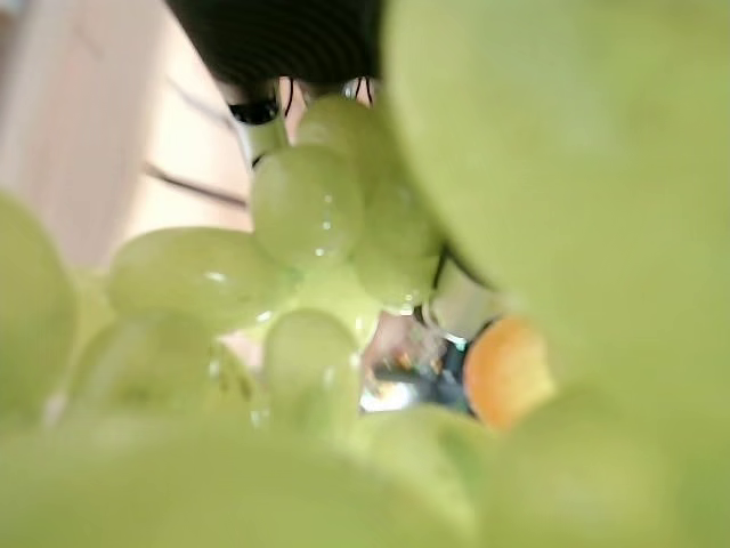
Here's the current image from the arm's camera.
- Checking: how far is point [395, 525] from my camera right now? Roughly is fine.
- 0.07 metres
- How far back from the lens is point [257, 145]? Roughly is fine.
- 0.10 metres
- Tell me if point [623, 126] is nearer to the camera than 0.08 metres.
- yes
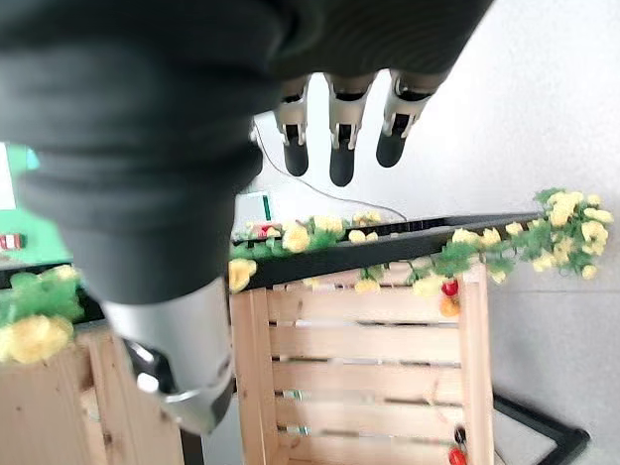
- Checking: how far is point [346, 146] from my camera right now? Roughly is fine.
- 0.18 metres
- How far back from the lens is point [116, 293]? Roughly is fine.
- 0.07 metres
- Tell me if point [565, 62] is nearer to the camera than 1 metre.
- yes
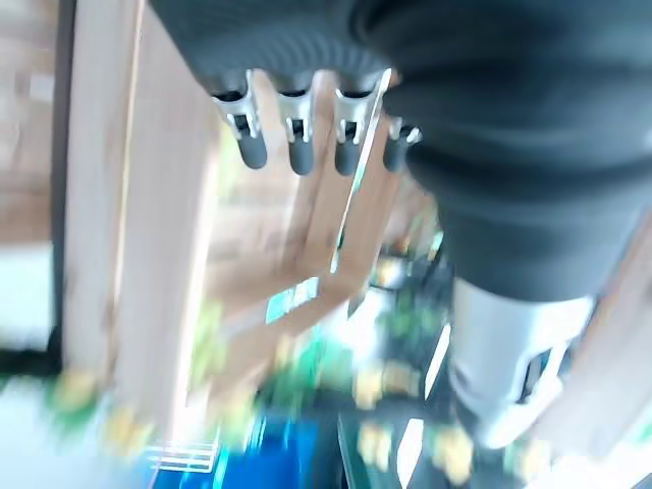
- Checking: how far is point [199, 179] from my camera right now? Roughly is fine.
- 0.17 metres
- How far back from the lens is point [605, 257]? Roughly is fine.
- 0.06 metres
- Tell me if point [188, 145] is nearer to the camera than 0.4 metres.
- yes
